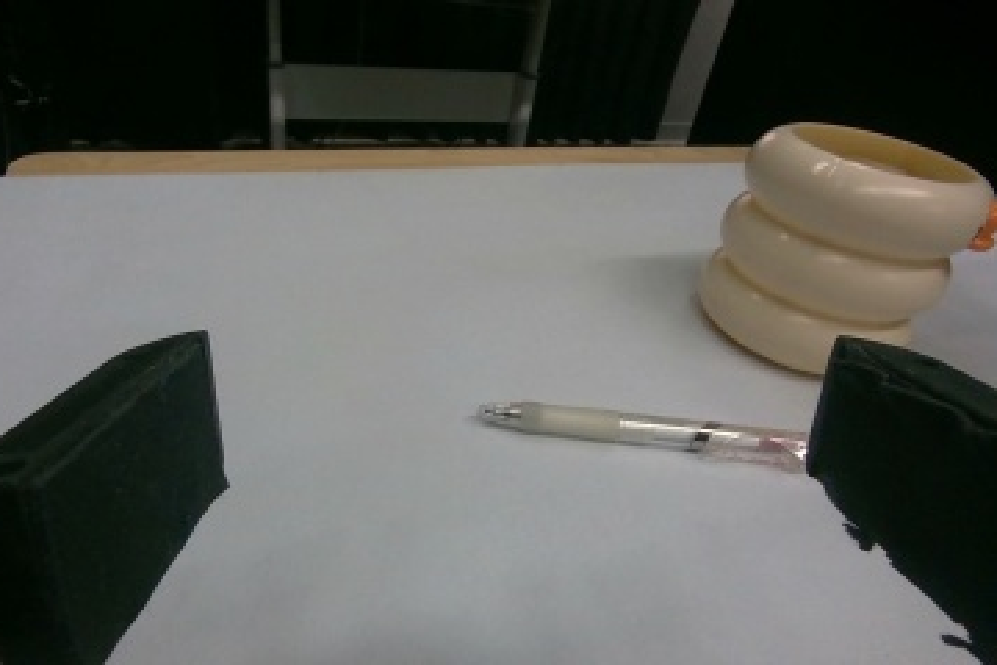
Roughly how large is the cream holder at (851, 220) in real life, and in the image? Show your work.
Real span: about 12.7 cm
Edge pixels: (803, 370), (896, 138)
Span in the image = sqrt((896 - 803)^2 + (370 - 138)^2) = 250 px
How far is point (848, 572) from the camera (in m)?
0.20
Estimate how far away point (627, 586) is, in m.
0.19
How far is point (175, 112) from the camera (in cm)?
164.3
